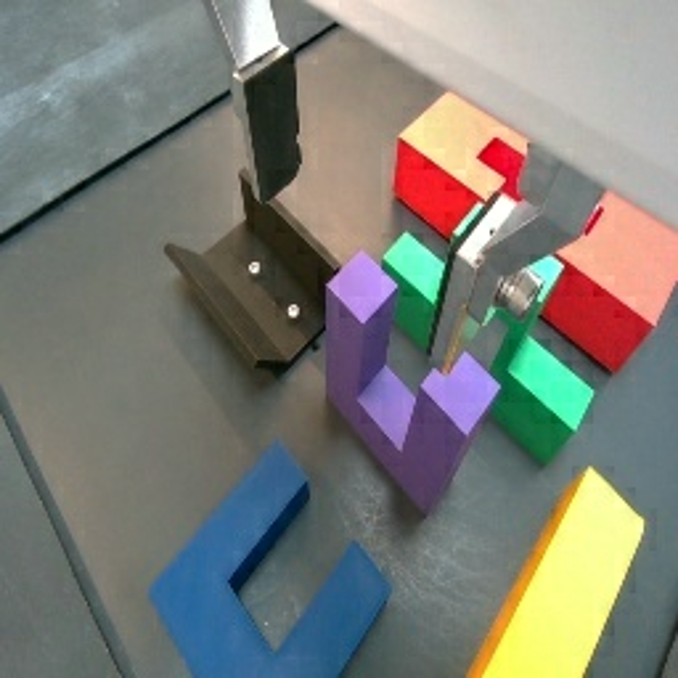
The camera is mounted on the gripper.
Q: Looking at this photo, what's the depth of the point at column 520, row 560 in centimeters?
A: 27.0 cm
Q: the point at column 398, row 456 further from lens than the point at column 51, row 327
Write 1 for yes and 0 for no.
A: 0
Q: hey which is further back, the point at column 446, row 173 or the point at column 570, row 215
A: the point at column 446, row 173
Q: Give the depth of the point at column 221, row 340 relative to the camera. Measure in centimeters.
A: 34.2 cm
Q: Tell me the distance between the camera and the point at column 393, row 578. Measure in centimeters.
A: 26.5 cm
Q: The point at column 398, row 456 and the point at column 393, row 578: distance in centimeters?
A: 5.8 cm
